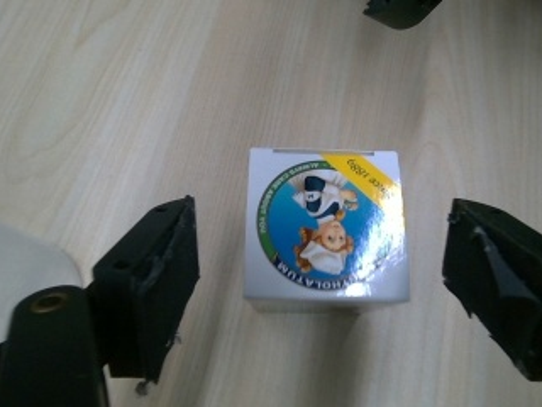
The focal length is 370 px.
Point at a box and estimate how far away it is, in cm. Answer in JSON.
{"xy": [326, 238], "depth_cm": 10.3}
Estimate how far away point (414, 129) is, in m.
0.19
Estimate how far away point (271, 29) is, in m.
0.21
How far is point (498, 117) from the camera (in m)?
0.19
